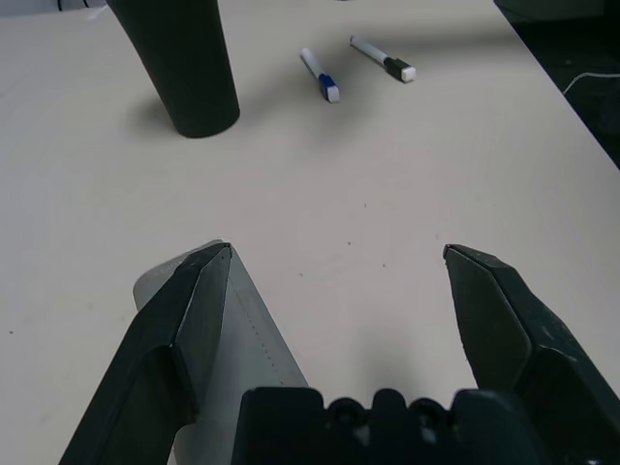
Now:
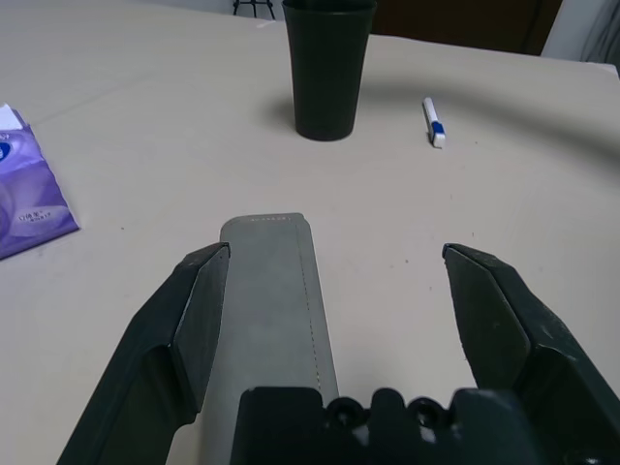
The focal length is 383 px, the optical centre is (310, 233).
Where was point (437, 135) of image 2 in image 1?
[328, 89]
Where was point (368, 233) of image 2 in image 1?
[300, 228]
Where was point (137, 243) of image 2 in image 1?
[40, 343]
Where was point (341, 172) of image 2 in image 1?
[246, 166]
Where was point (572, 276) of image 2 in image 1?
[509, 199]
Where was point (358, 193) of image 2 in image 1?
[273, 184]
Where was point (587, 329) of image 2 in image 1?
[542, 250]
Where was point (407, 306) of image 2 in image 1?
[369, 296]
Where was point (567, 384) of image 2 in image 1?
on the gripper
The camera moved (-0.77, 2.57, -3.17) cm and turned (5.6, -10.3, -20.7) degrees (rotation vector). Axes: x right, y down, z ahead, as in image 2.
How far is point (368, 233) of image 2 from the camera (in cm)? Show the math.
Match in image 1: (300, 228)
Lens distortion: small
Corrected for the turn = (300, 228) rotated by (-5.6, 10.3, 20.7) degrees = (364, 274)
Disparity in y = 274 - 233 = 41 px
Pixels from centre = 274 - 233 = 41 px
Depth = (focal length * move down - pixels from centre * move ahead) / disparity = (383 * 2.57 - 41 * (-3.17)) / 41 = (984.31 - (-129.97)) / 41 = 1114.28 / 41 = 27.2 cm
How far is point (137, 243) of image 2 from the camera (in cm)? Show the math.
Match in image 1: (40, 343)
Lens distortion: small
Corrected for the turn = (40, 343) rotated by (-5.6, 10.3, 20.7) degrees = (102, 286)
Disparity in y = 286 - 243 = 43 px
Pixels from centre = 286 - 233 = 53 px
Depth = (focal length * move down - pixels from centre * move ahead) / disparity = (383 * 2.57 - 53 * (-3.17)) / 43 = (984.31 - (-168.01)) / 43 = 1152.32 / 43 = 26.8 cm
